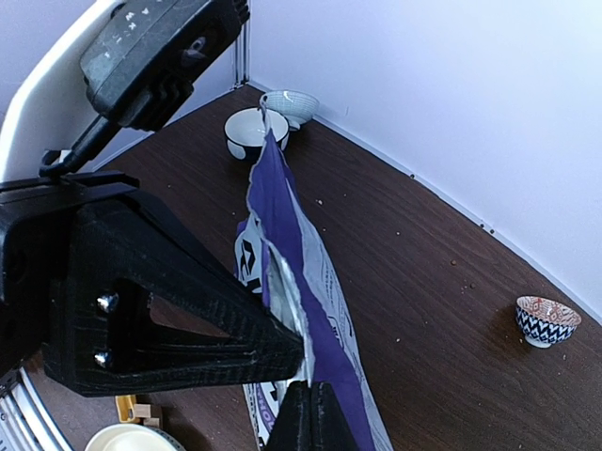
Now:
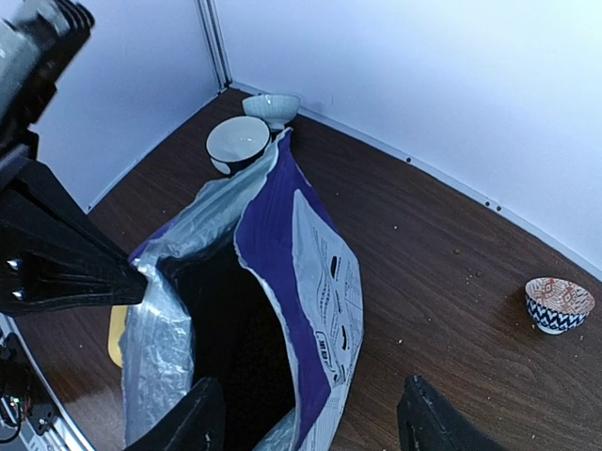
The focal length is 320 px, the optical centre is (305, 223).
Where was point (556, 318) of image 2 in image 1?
[546, 329]
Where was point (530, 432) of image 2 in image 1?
[517, 442]
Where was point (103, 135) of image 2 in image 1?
hidden
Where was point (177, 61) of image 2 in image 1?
hidden
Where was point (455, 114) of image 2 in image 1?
[464, 136]
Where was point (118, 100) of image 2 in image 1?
hidden
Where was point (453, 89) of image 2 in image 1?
[466, 113]
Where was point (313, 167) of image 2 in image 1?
[323, 168]
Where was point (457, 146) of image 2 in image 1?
[461, 167]
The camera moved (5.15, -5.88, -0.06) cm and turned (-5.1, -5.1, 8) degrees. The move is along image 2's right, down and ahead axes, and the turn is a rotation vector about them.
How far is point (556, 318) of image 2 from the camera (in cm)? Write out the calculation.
Match in image 1: (546, 329)
Lens distortion: too large to triangulate
Estimated depth ≈ 32.5 cm
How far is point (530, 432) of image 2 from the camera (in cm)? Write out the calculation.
Match in image 1: (517, 442)
Lens distortion: too large to triangulate
Estimated depth ≈ 31.1 cm
